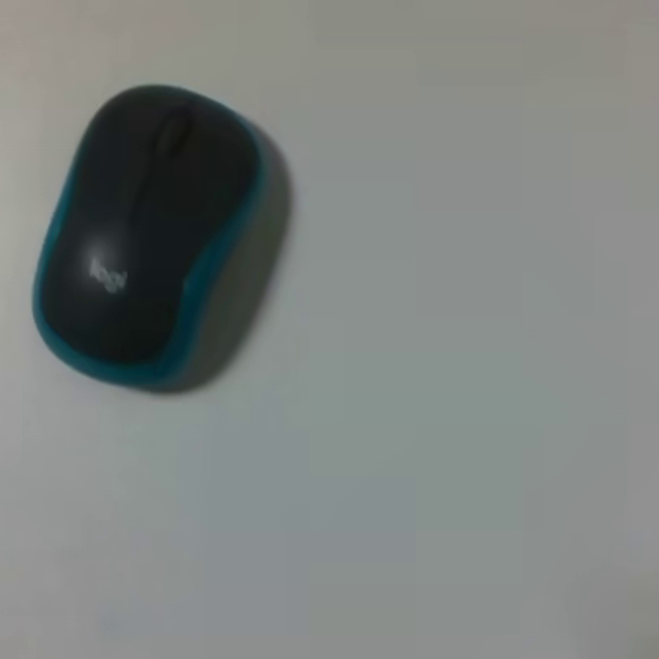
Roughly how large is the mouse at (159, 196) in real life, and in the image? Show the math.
Physical span ~ 9.7 cm
Endpoints: (80, 369), (205, 97)
Span in the image = sqrt((205 - 80)**2 + (369 - 97)**2) = 299 px
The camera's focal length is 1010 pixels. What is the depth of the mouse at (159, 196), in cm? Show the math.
Distance from the camera = focal length * physical span / span in the image = 1010 * 9.7 / 299 = 32.8 cm
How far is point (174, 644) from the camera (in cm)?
34.6
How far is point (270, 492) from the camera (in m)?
0.347
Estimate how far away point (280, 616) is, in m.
0.346
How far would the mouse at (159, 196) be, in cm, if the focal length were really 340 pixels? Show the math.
Distance from the camera = focal length * physical span / span in the image = 340 * 9.7 / 299 = 11.0 cm
